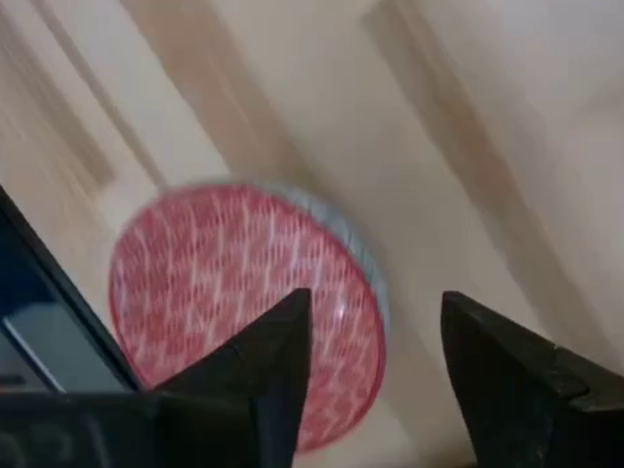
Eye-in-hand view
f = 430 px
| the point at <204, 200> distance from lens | 16.5 cm. |
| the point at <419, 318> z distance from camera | 21.4 cm. |
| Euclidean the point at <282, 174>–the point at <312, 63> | 5.4 cm. |
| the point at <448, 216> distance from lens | 19.3 cm. |
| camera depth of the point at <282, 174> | 21.5 cm. |
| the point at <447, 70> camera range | 17.5 cm. |
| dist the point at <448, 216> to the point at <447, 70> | 6.3 cm. |
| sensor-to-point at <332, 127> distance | 19.9 cm. |
